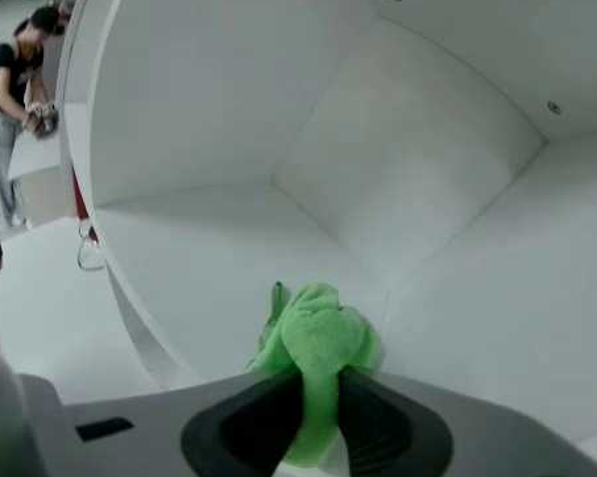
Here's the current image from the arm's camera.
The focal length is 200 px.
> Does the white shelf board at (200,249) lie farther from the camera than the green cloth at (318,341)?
Yes
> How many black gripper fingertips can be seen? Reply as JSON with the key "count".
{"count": 2}
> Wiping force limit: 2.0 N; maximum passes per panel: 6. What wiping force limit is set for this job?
The wiping force limit is 2.0 N.
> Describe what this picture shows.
A gripper with black fingertips holds a green cloth inside a white shelf-like compartment, with someone working at a white surface in the background at the upper left.
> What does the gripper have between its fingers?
A green cloth
